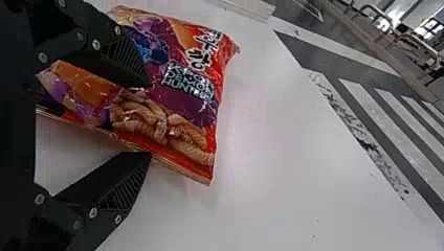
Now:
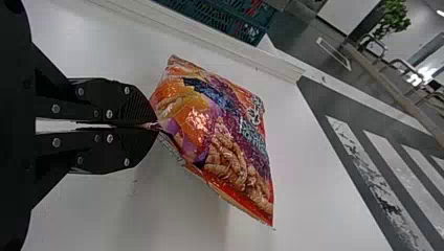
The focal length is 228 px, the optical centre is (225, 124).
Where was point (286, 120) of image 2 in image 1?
[260, 54]
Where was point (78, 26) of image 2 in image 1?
out of view
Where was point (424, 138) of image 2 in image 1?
[395, 80]
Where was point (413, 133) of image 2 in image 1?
[384, 76]
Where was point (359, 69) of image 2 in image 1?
[331, 19]
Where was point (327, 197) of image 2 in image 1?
[305, 115]
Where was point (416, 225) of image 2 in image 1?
[389, 157]
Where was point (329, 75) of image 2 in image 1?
[302, 28]
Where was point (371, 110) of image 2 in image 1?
[345, 59]
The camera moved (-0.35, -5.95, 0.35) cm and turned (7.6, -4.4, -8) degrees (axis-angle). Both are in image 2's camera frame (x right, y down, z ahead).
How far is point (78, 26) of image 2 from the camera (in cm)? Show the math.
Match in image 1: out of view, so can't triangulate
Depth ≈ 34.2 cm
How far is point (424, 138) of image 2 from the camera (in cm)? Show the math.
Match in image 1: (395, 80)
Lens distortion: small
Corrected for the turn = (395, 80) rotated by (-7.6, 4.4, 8) degrees = (425, 135)
Parallax in y = 135 − 138 = -3 px, too small to triangulate
Depth ≈ 442.5 cm
